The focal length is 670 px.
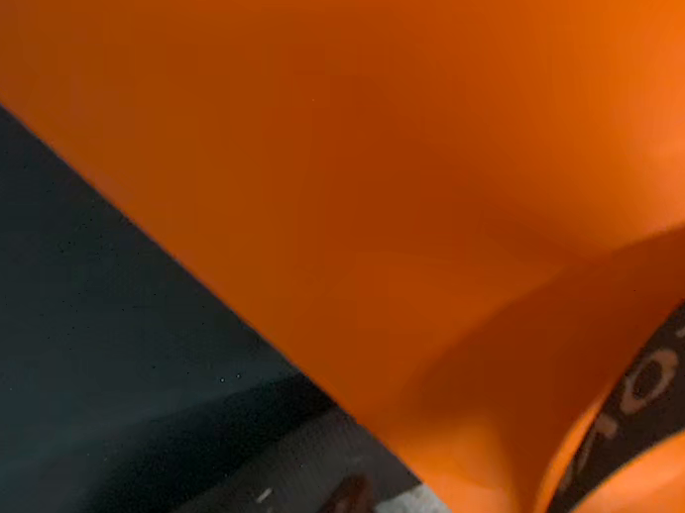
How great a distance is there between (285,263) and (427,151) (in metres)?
0.031

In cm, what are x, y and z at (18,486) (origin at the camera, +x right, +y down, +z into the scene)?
(-5.0, 3.5, 14.5)

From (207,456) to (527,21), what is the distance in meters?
0.093

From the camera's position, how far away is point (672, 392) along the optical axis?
10.9 centimetres

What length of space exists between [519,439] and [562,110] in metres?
0.059

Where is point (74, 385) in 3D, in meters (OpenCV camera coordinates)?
(-0.042, 0.019, 0.139)

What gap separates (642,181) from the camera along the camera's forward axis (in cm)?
11.2

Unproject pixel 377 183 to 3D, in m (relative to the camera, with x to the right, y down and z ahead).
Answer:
(0.007, -0.012, 0.121)

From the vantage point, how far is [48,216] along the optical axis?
0.131 metres

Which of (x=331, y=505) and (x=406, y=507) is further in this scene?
(x=406, y=507)

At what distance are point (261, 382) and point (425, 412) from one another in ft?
0.098

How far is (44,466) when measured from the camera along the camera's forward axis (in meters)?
0.143

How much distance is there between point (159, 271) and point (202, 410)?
2.5cm

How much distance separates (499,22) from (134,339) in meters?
0.081

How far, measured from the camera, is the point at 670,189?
11.1 centimetres

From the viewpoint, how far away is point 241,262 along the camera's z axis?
12.9 centimetres

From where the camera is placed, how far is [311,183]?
123 mm

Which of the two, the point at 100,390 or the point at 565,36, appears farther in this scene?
the point at 100,390

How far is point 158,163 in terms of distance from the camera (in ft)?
0.413

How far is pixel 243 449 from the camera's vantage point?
0.462ft

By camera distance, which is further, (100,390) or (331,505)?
(100,390)
